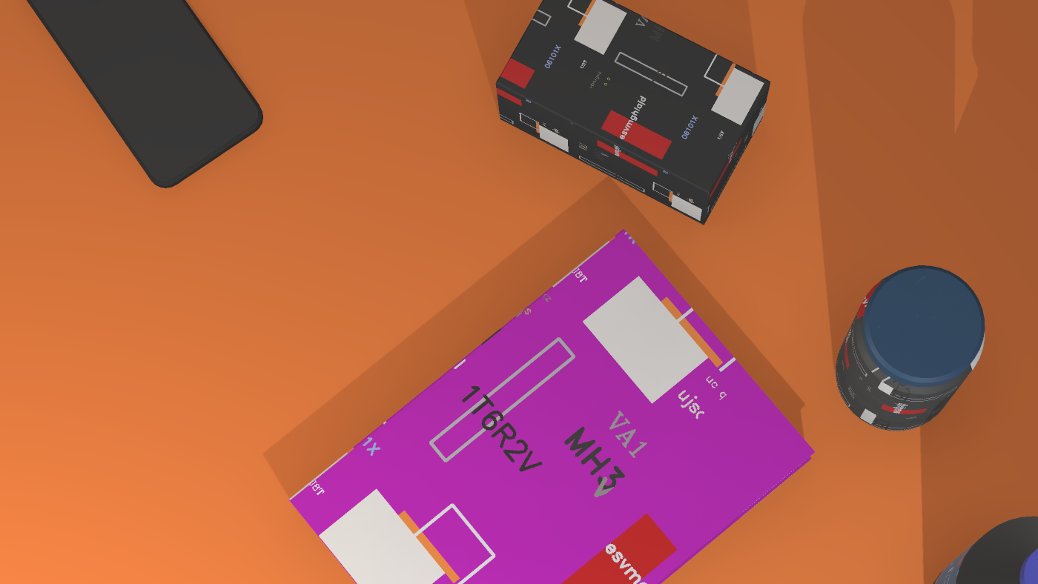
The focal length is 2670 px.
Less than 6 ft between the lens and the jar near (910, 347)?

Yes

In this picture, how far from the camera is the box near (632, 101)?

Approximately 4.5 ft

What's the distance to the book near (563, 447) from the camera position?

Approximately 4.6 ft

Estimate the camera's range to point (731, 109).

Approximately 4.5 ft

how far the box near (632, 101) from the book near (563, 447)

Approximately 0.6 ft

